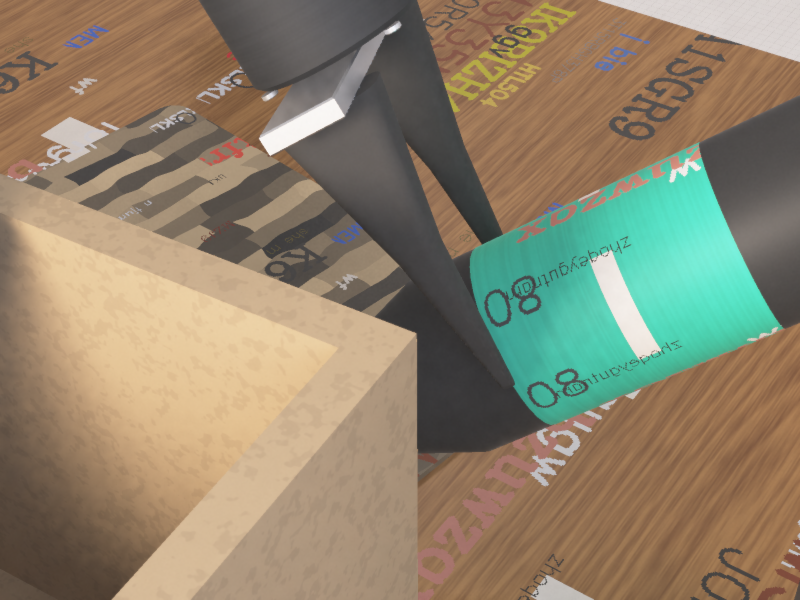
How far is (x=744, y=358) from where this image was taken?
0.54 meters

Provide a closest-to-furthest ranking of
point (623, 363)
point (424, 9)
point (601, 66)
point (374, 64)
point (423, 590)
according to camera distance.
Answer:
point (623, 363) < point (374, 64) < point (423, 590) < point (601, 66) < point (424, 9)

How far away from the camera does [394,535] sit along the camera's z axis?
1.062 feet

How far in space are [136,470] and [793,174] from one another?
0.19 m

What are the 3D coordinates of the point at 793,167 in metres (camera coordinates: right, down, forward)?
(0.106, -0.036, 0.365)

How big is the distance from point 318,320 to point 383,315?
0.409 feet

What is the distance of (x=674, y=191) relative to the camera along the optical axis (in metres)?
0.38

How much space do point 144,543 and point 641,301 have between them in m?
0.16

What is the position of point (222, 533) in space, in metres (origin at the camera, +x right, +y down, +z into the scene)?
(-0.033, 0.043, 0.253)

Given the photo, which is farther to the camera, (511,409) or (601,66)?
(601,66)

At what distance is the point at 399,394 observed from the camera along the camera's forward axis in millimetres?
297

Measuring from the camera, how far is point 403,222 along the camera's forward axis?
361 millimetres

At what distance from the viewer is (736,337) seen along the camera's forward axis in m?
0.39

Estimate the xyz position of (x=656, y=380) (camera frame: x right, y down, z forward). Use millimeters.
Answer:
(76, 24, 402)

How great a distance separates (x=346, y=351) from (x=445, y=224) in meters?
0.32

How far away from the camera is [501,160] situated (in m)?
0.64

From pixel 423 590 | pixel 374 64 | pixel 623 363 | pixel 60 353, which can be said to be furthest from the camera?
pixel 423 590

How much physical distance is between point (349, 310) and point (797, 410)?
10.72 inches

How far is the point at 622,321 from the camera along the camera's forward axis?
1.254 ft

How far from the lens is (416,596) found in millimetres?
354

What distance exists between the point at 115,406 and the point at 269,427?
94 mm

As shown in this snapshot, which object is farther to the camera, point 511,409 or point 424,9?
point 424,9
